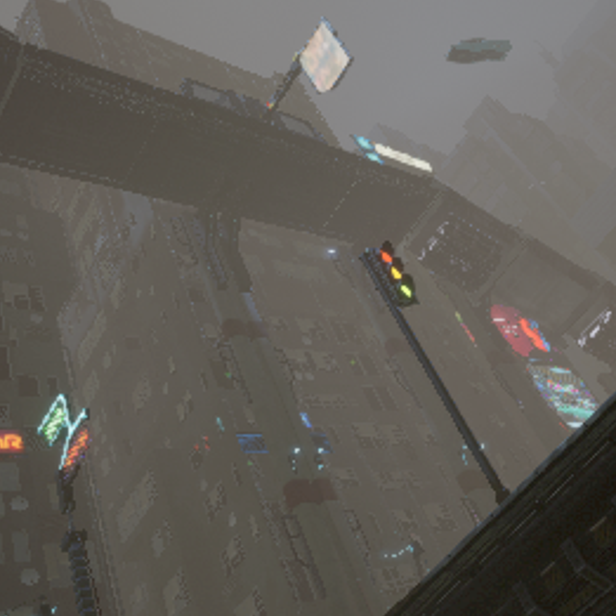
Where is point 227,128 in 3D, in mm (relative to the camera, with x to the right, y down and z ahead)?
(-3658, -9025, 37970)

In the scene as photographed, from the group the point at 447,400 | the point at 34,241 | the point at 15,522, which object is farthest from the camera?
the point at 34,241

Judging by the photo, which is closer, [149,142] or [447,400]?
[447,400]

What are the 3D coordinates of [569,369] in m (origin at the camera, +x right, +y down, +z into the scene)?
(24.64, 5.57, 67.68)

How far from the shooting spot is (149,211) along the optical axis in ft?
166

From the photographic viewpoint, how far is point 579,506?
12.7 m

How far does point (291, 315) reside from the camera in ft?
173

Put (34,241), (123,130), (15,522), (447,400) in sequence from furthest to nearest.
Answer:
1. (34,241)
2. (123,130)
3. (15,522)
4. (447,400)

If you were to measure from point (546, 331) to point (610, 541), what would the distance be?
1690 inches

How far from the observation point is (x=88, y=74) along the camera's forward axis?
112 feet

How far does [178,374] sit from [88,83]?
1738 cm

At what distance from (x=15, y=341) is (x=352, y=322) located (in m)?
23.8

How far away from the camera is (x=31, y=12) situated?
66466mm

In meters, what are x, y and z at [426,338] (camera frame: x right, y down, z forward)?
(9.61, 2.22, 58.69)

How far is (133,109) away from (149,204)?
15881 mm

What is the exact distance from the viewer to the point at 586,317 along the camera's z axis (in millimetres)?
52820

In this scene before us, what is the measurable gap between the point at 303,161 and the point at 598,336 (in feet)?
83.0

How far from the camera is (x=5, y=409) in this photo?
3482 cm

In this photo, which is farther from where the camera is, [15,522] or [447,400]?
[15,522]

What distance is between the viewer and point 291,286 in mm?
55934

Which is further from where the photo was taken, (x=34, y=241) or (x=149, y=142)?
(x=34, y=241)

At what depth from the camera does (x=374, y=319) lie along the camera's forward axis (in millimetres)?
44635

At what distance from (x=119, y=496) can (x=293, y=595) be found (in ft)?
56.6
